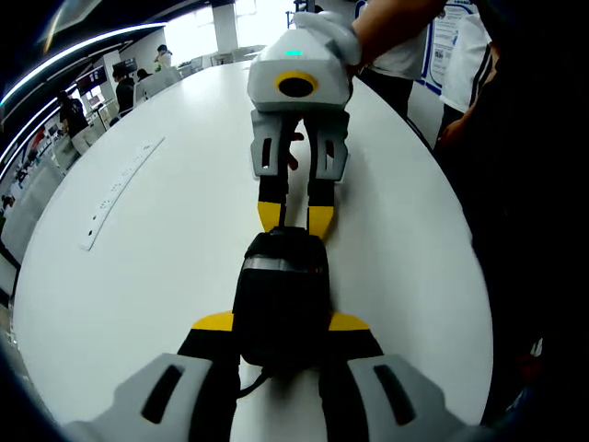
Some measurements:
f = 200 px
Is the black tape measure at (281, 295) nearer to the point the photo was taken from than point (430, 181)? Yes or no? Yes
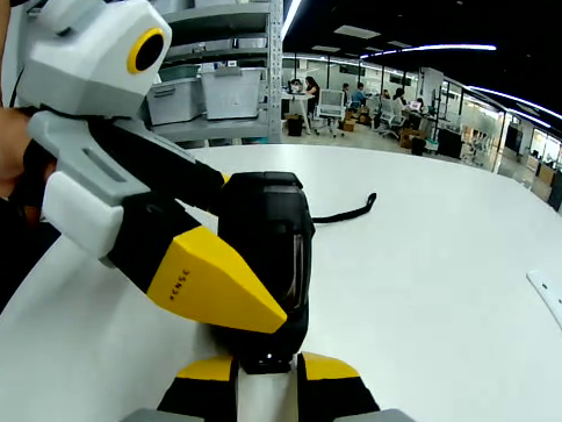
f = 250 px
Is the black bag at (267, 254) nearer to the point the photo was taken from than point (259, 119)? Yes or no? Yes
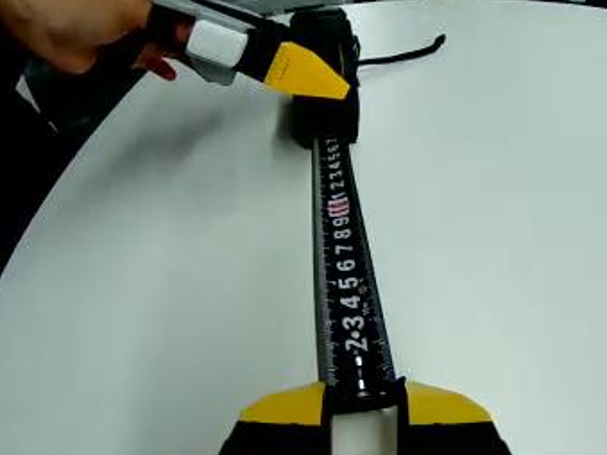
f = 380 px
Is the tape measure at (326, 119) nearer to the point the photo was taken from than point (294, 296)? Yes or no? No
